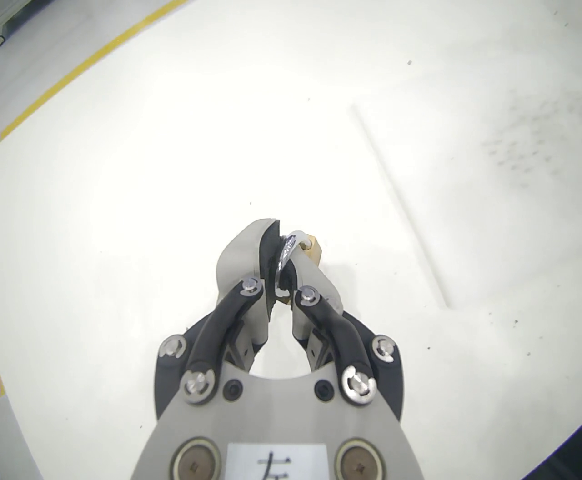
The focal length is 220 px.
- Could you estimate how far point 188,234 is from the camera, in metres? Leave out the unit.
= 0.205
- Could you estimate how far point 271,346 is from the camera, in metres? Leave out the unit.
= 0.182
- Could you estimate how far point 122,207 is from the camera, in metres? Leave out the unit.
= 0.217
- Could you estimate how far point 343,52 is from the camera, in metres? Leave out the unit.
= 0.217
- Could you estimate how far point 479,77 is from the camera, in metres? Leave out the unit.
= 0.196
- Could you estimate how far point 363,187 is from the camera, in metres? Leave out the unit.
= 0.192
